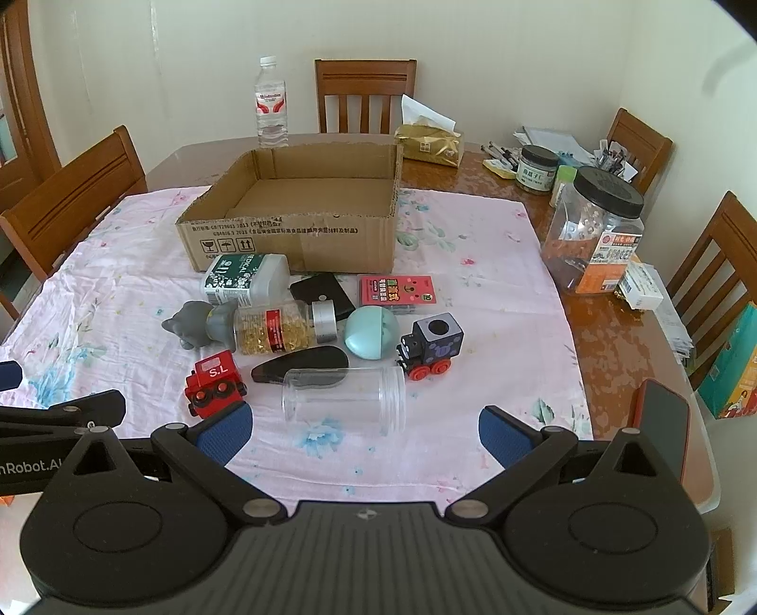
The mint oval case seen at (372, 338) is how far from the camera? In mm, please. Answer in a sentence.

The mint oval case seen at (372, 338) appears at a camera distance of 312mm.

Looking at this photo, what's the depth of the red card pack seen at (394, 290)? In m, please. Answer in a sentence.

Seen from the camera, the red card pack seen at (394, 290) lies at a depth of 0.369m.

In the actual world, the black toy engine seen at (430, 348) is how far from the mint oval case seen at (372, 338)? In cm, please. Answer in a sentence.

The black toy engine seen at (430, 348) and the mint oval case seen at (372, 338) are 5.8cm apart.

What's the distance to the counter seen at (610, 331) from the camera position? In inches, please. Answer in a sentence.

The camera is separated from the counter seen at (610, 331) by 13.6in.

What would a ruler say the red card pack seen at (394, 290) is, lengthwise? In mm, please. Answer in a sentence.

End to end, the red card pack seen at (394, 290) spans about 79mm.

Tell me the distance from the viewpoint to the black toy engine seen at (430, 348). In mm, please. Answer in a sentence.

In this image, the depth of the black toy engine seen at (430, 348) is roughly 278mm.

